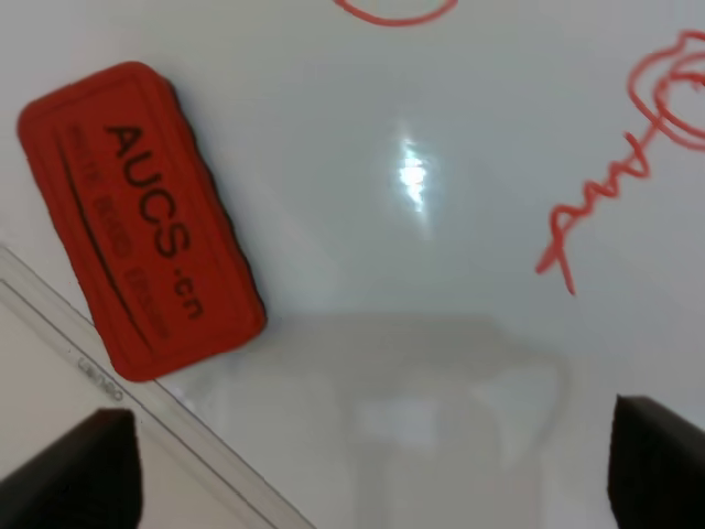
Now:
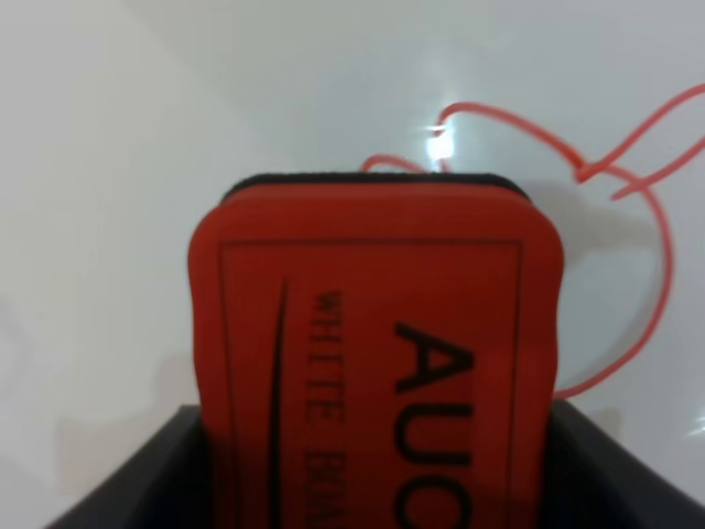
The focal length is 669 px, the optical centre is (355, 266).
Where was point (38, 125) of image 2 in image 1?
out of view
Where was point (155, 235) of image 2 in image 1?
out of view
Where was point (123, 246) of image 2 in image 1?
out of view
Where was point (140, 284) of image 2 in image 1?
out of view
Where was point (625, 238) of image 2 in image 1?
out of view
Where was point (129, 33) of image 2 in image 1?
out of view
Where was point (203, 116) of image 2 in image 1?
out of view
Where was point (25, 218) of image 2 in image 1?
out of view
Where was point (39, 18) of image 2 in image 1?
out of view
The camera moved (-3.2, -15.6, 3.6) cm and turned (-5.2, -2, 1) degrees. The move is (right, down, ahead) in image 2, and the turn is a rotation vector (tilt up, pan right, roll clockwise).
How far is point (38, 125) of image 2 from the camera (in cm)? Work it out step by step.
Match in image 1: out of view, so can't triangulate
Depth ≈ 20.7 cm
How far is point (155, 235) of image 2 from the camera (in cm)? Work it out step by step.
Match in image 1: out of view, so can't triangulate
Depth ≈ 21.2 cm
